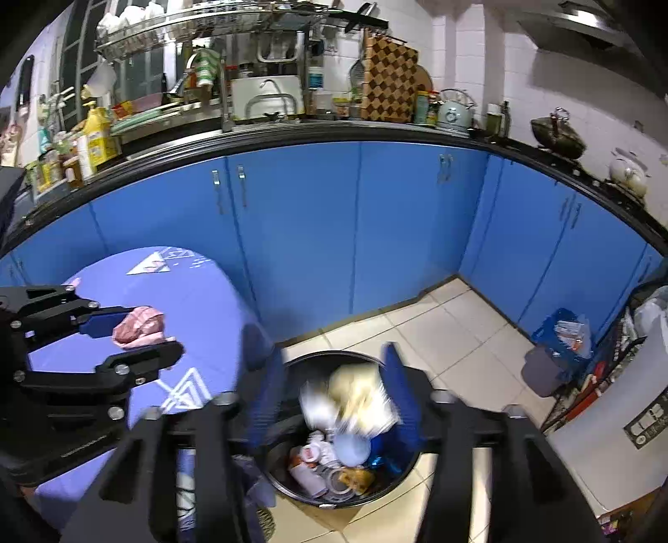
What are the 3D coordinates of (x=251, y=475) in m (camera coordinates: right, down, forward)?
(-0.112, 0.261, 0.263)

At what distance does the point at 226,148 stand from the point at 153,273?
1.049ft

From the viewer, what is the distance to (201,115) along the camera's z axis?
773 mm

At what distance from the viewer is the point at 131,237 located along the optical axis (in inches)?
18.67

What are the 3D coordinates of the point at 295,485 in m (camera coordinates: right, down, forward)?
(-0.070, 0.366, 0.355)

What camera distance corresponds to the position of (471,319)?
3.625 ft

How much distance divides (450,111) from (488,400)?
133.7 centimetres

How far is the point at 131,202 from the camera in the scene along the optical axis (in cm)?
43.2

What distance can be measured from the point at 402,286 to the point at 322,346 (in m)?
0.43

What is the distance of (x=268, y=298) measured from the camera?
0.80m

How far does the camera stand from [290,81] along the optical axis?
0.80m

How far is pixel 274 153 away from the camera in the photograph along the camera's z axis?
0.55 meters

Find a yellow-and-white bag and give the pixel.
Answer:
(355, 401)

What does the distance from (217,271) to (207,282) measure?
0.03 metres

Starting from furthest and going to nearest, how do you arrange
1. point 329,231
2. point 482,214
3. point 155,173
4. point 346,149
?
point 482,214 > point 329,231 > point 346,149 > point 155,173

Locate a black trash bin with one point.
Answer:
[292, 489]

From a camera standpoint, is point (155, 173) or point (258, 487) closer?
point (258, 487)

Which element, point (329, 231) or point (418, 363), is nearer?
point (329, 231)

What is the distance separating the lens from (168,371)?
23.4cm
